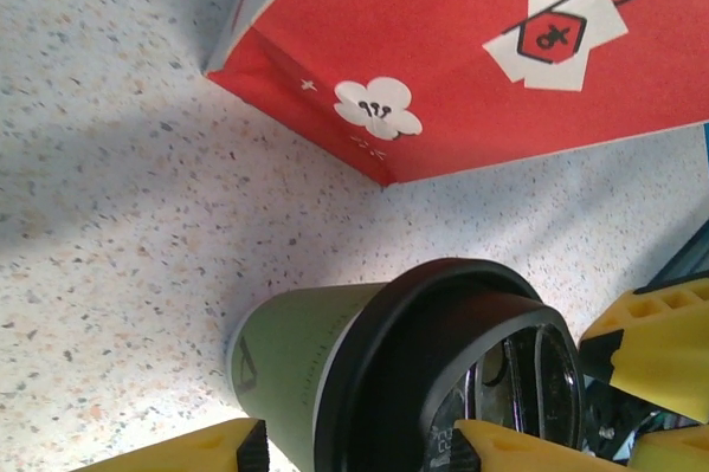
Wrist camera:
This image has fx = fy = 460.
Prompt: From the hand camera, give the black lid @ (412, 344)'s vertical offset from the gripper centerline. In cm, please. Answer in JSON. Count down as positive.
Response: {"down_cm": -0.7}

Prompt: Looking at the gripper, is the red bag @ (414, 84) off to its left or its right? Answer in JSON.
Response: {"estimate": "right"}

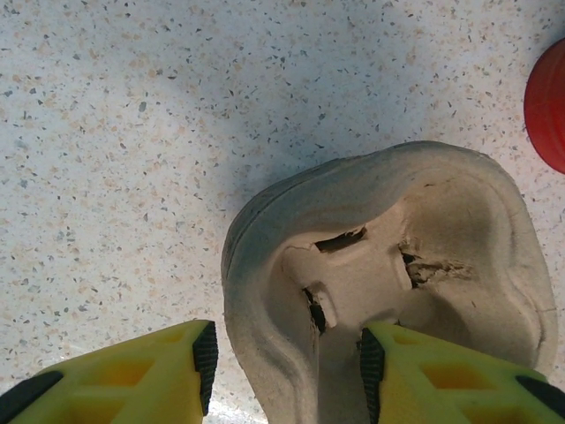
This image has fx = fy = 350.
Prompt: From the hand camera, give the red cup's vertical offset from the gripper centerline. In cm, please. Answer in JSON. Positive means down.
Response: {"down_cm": -4.0}

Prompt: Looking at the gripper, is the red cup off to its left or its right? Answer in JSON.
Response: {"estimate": "right"}

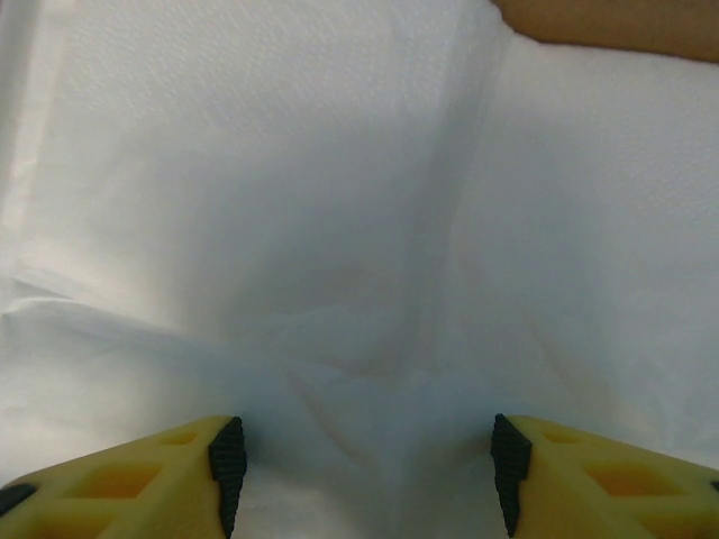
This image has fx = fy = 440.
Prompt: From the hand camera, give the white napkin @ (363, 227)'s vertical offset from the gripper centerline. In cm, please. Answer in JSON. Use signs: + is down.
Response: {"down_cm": -4.1}

